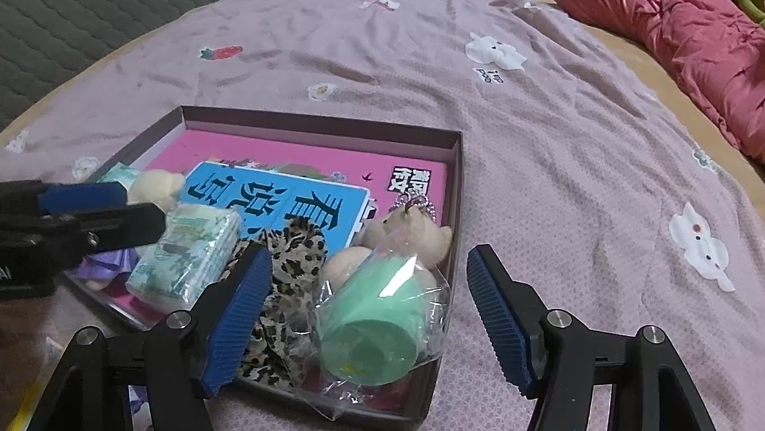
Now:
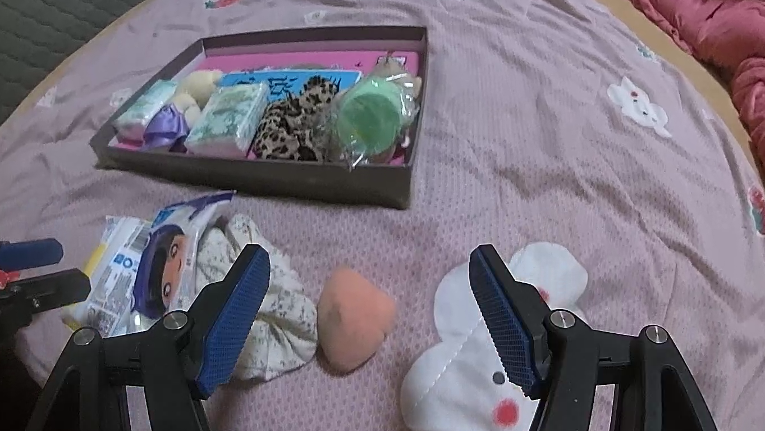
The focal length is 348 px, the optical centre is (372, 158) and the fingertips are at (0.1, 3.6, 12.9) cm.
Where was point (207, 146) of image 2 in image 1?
[150, 300]
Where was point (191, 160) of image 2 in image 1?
[131, 313]
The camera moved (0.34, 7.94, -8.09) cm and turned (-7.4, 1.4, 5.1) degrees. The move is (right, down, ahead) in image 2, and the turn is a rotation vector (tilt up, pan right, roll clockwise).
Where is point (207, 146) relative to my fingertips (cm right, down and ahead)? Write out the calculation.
Match in image 1: (150, 300)
Lens distortion: too large to triangulate
Depth: about 24.3 cm
Right of the camera: about -12.5 cm
Down from the camera: about -0.9 cm
Offset = (right, down, depth) - fingertips = (-12.5, -0.9, 24.3) - (0.1, 3.6, 12.9) = (-12.6, -4.5, 11.4) cm
Is that point where the fingertips would close? no
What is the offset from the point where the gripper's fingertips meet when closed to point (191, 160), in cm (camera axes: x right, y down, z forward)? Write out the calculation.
Match in image 1: (131, 313)
Lens distortion: too large to triangulate
Depth: about 22.2 cm
Right of the camera: about -12.8 cm
Down from the camera: about 0.2 cm
Offset = (right, down, depth) - fingertips = (-12.8, 0.2, 22.2) - (0.1, 3.6, 12.9) = (-12.9, -3.4, 9.3) cm
Is that point where the fingertips would close? no
